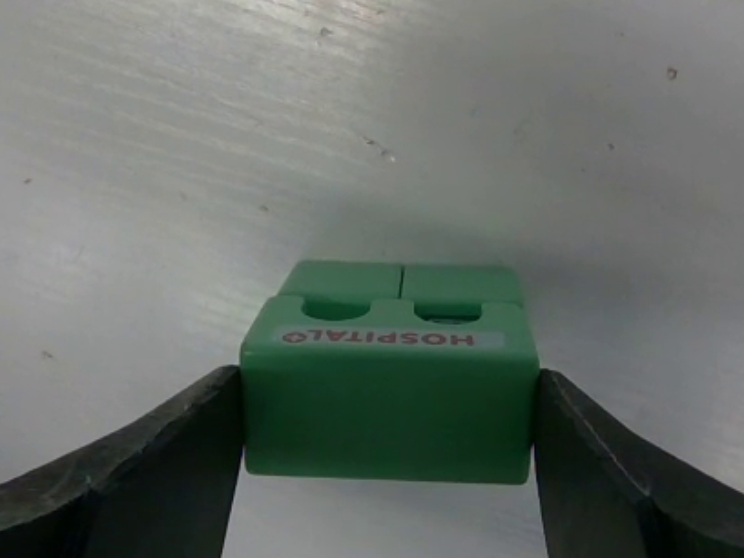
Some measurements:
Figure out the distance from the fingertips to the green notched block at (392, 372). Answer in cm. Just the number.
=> 1.2
